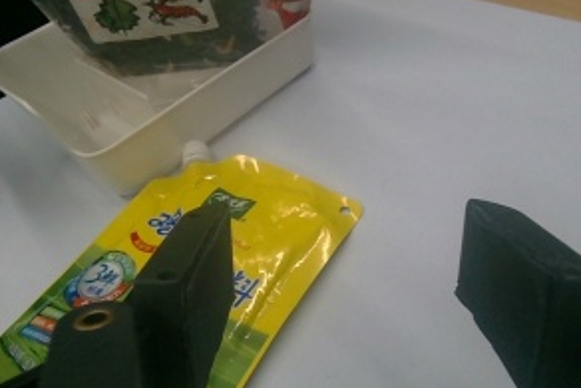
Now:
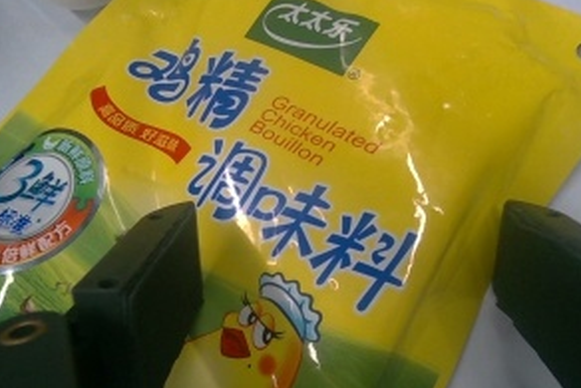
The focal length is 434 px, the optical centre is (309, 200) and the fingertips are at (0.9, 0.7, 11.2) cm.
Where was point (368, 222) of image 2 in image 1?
[241, 274]
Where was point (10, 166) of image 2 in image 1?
[91, 267]
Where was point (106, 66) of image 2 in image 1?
[137, 222]
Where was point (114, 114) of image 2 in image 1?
[140, 243]
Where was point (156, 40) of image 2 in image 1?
[161, 208]
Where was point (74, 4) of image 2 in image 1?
[121, 192]
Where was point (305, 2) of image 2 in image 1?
[227, 193]
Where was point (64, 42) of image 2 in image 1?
[116, 211]
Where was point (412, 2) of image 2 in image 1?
[273, 192]
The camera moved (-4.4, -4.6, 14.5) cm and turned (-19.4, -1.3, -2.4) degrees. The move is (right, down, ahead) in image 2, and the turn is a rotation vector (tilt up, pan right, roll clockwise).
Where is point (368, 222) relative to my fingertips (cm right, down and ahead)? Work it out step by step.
Same point in image 1: (241, 274)
Lens distortion: small
Without the rotation = (241, 274) rotated by (19.4, 1.3, 2.4) degrees = (251, 123)
Parallax in x = 251 - 368 = -117 px
Pixels from centre = 251 - 309 = -58 px
Depth = (focal length · move right - pixels from centre · move ahead) / parallax = (434 · (-4.4) - (-58) · 14.5) / (-117) = (-1909.6 - (-841)) / (-117) = -1068.6 / (-117) = 9.1 cm
Right of the camera = (x - centre x) · depth / focal length = (368 - 309) · 9.1 / 434 = 1.2 cm
Down from the camera = (y - centre y) · depth / focal length = (222 - 200) · 9.1 / 434 = 0.5 cm
From the fingertips = (right, down, depth) - fingertips = (1.2, 0.5, 9.1) - (0.9, 0.7, 11.2) = (0.3, -0.2, -2.1) cm
If I closed now, would that point be between the fingertips? yes
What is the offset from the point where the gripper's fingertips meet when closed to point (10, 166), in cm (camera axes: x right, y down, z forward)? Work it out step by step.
Same point in image 1: (91, 267)
Lens distortion: small
Without the rotation = (91, 267) rotated by (19.4, 1.3, 2.4) degrees = (102, 110)
Parallax in x = 102 - 10 = 92 px
Pixels from centre = 102 - 309 = -207 px
Depth = (focal length · move right - pixels from centre · move ahead) / parallax = (434 · (-4.4) - (-207) · 14.5) / 92 = (-1909.6 - (-3001.5)) / 92 = 1091.9 / 92 = 11.9 cm
Right of the camera = (x - centre x) · depth / focal length = (10 - 309) · 11.9 / 434 = -8.2 cm
Down from the camera = (y - centre y) · depth / focal length = (166 - 200) · 11.9 / 434 = -0.9 cm
From the fingertips = (right, down, depth) - fingertips = (-8.2, -0.9, 11.9) - (0.9, 0.7, 11.2) = (-9.1, -1.6, 0.7) cm
If I closed now, would that point be between the fingertips? no
